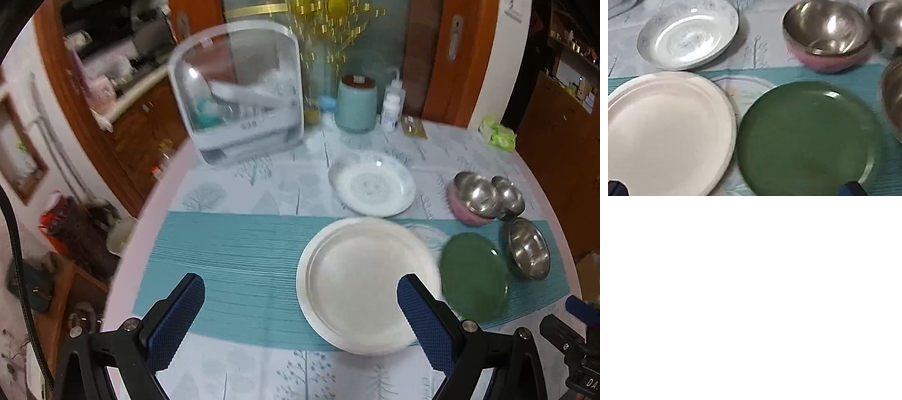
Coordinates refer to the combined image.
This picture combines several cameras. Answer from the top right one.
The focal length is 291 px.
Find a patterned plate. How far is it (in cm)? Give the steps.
Pixel: (689, 34)
Opposite edges: (642, 57), (736, 10)
Size in the image = √((736 − 642)² + (57 − 10)²) = 105 px
Actual size ≈ 17.6 cm
Depth = focal length × actual size / size in the image = 291 × 17.6 / 105 = 48.8 cm
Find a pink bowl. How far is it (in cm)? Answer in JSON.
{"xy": [827, 31], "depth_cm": 39.0}
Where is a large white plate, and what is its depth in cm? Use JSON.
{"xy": [656, 143], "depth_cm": 37.8}
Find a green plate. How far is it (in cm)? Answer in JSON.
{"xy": [808, 147], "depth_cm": 33.2}
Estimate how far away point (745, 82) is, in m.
0.41
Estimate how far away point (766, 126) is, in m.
0.35
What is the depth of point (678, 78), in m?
0.42
